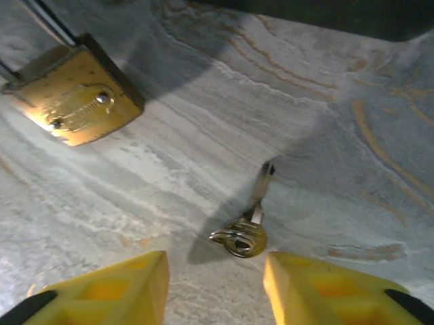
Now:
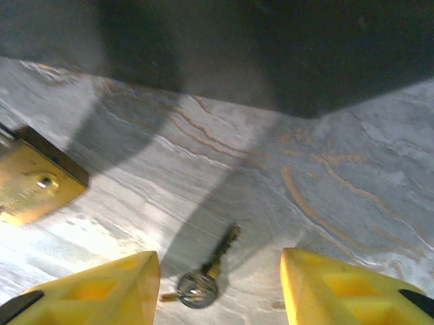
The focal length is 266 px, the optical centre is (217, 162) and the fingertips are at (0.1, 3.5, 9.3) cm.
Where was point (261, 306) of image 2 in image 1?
[316, 251]
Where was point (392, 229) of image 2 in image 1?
out of view
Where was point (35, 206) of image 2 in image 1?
[93, 123]
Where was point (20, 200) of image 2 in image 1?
[78, 114]
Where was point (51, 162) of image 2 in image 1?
[110, 75]
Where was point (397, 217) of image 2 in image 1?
out of view
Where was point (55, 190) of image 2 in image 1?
[112, 108]
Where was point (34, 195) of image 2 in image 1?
[92, 110]
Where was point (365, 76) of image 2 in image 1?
out of view
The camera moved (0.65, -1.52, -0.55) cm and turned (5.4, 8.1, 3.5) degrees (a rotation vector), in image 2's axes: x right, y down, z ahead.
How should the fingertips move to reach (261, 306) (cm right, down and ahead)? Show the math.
Match in image 1: (316, 251)
Lens distortion: small
With the camera's turn undone = (316, 251) rotated by (-5.4, -8.1, -3.5) degrees = (284, 270)
Disparity in y = 270 - 306 = -36 px
Pixels from centre = 270 - 162 = 108 px
Depth = (focal length * move down - pixels from centre * move ahead) / disparity = (266 * (-1.52) - 108 * (-0.55)) / (-36) = (-404.32 - (-59.4)) / (-36) = -344.92 / (-36) = 9.6 cm
Right of the camera = (x - centre x) * depth / focal length = (261 - 217) * 9.6 / 266 = 1.6 cm
Down from the camera = (y - centre y) * depth / focal length = (306 - 162) * 9.6 / 266 = 5.2 cm
Offset = (right, down, depth) - fingertips = (1.6, 5.2, 9.6) - (0.1, 3.5, 9.3) = (1.5, 1.7, 0.3) cm
Would closing now pinch that exact spot? maybe
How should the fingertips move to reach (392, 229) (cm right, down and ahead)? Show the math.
Match in image 1: out of view, so can't triangulate
Depth: about 9.6 cm
Right of the camera = (x - centre x) * depth / focal length = (392 - 217) * 9.6 / 266 = 6.3 cm
Down from the camera = (y - centre y) * depth / focal length = (229 - 162) * 9.6 / 266 = 2.4 cm
Offset = (right, down, depth) - fingertips = (6.3, 2.4, 9.6) - (0.1, 3.5, 9.3) = (6.2, -1.1, 0.3) cm
Would closing now pinch that exact spot? no
